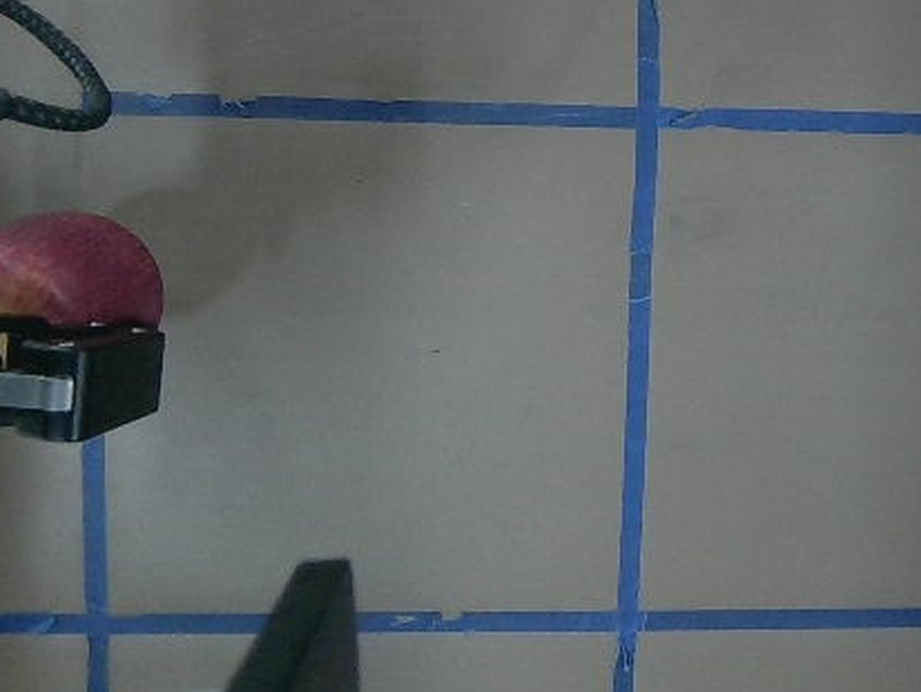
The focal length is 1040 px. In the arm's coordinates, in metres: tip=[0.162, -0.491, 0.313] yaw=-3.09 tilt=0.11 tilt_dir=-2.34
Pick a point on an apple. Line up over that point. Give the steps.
Apple: pixel (70, 268)
Where the gripper would land: (565, 313)
Error right in the image ~ -0.181 m
Error up in the image ~ 0.032 m
Image right, in the arm's axes = (cos(yaw), sin(yaw)) = (cos(-3.09), sin(-3.09)) = (-0.999, -0.052)
Image up, in the arm's axes = (-sin(yaw), cos(yaw)) = (0.052, -0.999)
Move = error right * image right + error up * image up = -0.181 * (-0.999, -0.052) + 0.032 * (0.052, -0.999) = (0.182, -0.023) m
Goal = tip + move = (0.162, -0.491) + (0.182, -0.023) = (0.344, -0.514) m
Length of the move = sqrt(0.182**2 + (-0.023)**2) = 0.183 m
Lined up before the move (within 0.02 m)? 0.183 >= 0.02, so no
